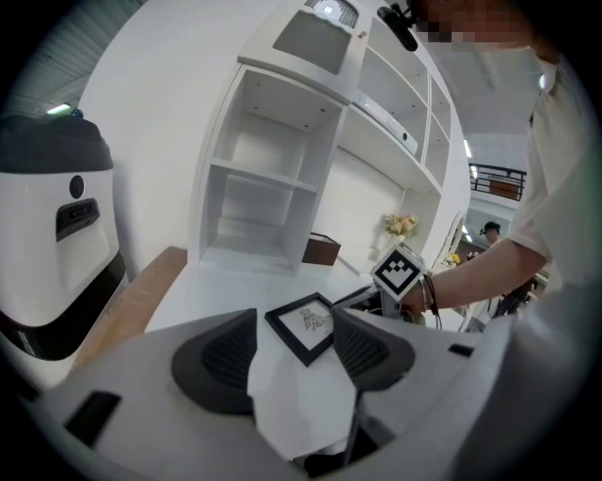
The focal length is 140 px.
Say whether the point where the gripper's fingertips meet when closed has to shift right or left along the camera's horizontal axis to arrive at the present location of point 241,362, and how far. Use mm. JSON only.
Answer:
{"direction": "left", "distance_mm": 41}

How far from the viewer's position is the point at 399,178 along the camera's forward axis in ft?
2.103

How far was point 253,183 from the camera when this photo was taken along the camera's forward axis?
502mm

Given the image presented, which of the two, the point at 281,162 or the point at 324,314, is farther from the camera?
the point at 281,162

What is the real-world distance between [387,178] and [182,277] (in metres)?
0.966

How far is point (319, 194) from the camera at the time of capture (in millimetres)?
348

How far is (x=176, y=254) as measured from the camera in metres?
0.440

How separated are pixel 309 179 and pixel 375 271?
31.6cm

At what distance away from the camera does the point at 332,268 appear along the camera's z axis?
0.557 m

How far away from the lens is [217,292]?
25.5 centimetres

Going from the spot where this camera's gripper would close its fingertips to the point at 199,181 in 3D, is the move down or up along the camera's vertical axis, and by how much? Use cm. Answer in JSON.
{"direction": "up", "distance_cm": 17.8}

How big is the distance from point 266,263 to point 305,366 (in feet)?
0.966

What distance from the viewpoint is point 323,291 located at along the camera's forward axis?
376mm

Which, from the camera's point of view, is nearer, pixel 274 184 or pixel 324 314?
pixel 324 314

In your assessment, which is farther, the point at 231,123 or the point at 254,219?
the point at 254,219

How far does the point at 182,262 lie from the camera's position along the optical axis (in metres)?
0.412

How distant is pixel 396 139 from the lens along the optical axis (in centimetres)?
36.2

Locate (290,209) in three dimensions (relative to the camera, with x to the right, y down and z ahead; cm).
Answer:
(-3.8, -11.7, 53.3)

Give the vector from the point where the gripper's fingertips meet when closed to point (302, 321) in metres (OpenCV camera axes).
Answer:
(-0.004, 0.098, 0.131)

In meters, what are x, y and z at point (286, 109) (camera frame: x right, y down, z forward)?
(-0.042, -0.409, 0.346)

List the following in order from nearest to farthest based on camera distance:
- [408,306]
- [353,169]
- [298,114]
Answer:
[408,306], [298,114], [353,169]

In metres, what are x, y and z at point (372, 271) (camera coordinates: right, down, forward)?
(0.117, 0.050, 0.210)

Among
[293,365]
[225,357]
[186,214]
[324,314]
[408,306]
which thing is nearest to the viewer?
[225,357]

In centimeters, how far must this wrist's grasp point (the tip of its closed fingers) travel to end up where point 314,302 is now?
21.3

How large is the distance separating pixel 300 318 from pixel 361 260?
588mm

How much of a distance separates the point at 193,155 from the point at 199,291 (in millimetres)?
483

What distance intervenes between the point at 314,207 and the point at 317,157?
0.531 feet
